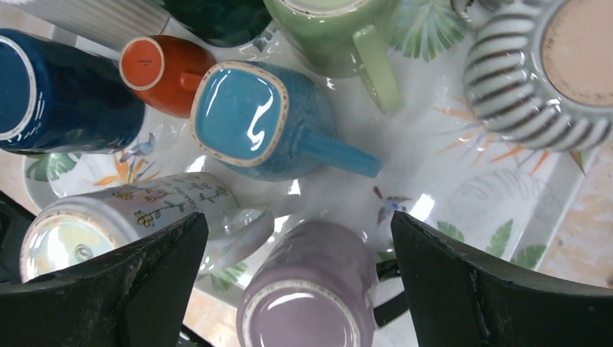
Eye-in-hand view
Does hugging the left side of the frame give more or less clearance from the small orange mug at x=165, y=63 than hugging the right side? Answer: Less.
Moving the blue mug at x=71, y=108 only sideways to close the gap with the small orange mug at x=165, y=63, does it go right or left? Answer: Right.
